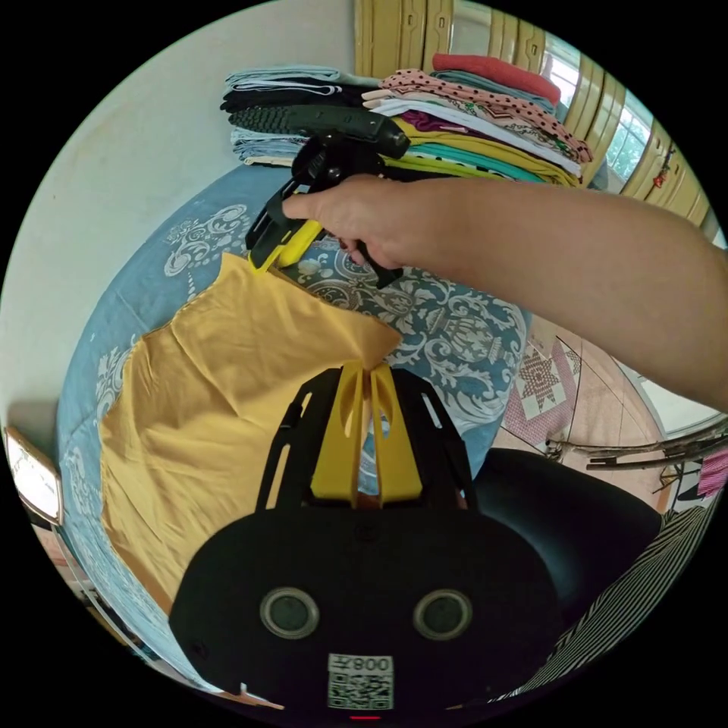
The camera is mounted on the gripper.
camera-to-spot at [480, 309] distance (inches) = 11.1
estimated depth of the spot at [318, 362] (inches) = 9.8
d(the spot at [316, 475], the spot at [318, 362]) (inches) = 7.7
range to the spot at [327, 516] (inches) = 1.9
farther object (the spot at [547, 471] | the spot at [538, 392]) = spot at [538, 392]
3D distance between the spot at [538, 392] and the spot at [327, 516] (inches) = 45.3
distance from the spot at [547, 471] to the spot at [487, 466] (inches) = 3.4
